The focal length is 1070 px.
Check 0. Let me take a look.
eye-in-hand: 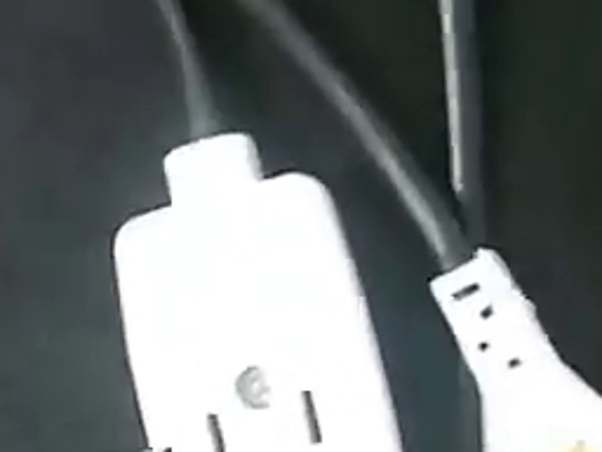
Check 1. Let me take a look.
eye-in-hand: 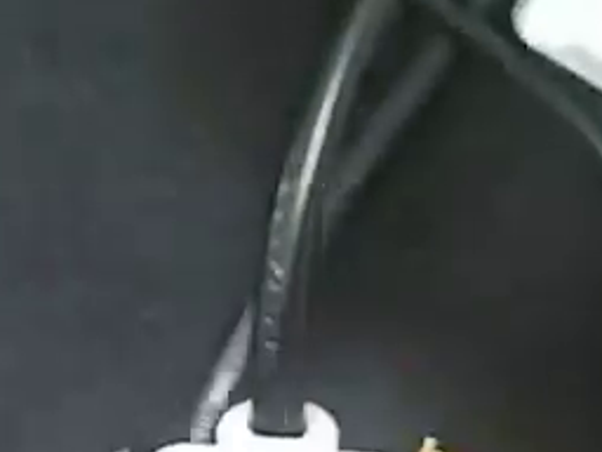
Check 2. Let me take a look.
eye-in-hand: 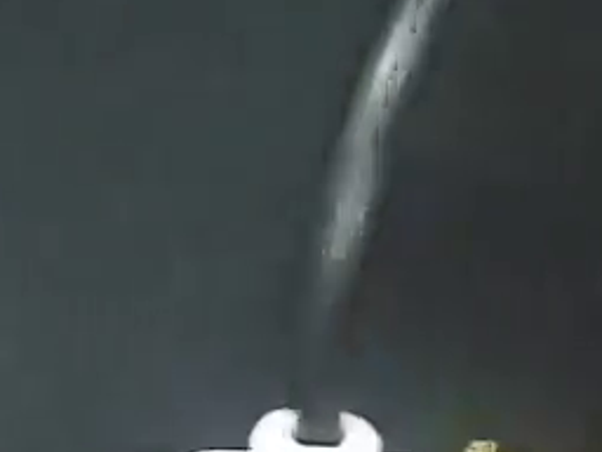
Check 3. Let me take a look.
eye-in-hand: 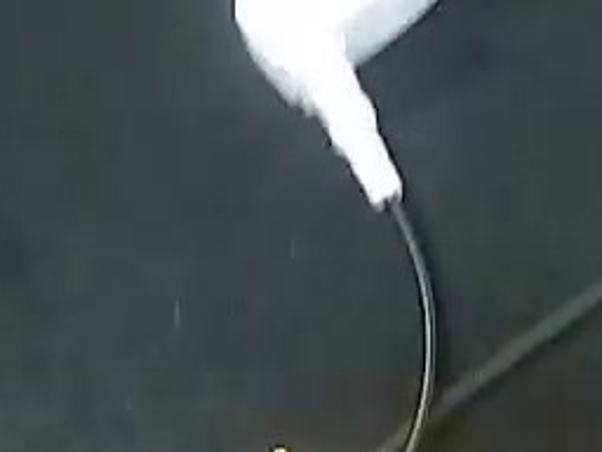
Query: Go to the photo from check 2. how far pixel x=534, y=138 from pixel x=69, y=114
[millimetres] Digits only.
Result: 72
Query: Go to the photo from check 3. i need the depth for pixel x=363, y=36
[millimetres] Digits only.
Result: 256
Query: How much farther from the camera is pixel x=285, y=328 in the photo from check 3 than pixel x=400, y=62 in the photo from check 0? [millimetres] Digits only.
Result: 94
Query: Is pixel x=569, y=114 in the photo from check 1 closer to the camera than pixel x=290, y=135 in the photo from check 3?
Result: yep
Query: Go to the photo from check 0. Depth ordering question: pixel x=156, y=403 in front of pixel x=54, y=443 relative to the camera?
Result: yep
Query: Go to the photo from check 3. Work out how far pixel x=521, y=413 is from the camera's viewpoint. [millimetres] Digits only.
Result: 235
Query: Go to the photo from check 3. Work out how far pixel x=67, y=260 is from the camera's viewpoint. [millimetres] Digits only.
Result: 247
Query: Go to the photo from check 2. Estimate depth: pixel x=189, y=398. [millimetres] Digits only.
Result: 158
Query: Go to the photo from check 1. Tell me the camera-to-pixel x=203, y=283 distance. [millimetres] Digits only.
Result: 174
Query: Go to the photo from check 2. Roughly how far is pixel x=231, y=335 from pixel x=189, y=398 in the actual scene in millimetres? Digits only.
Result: 11
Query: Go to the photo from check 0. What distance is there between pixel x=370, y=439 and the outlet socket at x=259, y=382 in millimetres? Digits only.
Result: 14
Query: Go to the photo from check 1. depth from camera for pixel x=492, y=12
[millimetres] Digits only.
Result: 165
